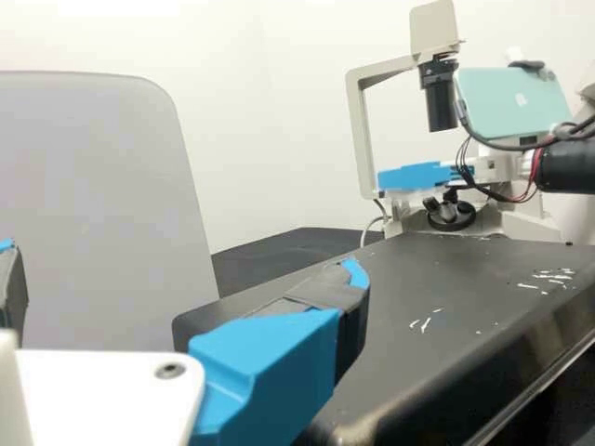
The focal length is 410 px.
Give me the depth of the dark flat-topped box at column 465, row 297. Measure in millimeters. 291 millimeters
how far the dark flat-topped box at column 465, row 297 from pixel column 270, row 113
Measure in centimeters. 100.6 centimeters
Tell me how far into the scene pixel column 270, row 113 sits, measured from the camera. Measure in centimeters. 120.6 centimeters
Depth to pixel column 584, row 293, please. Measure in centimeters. 28.5 centimeters
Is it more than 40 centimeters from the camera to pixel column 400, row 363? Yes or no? no
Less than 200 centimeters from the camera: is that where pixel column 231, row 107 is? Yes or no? yes
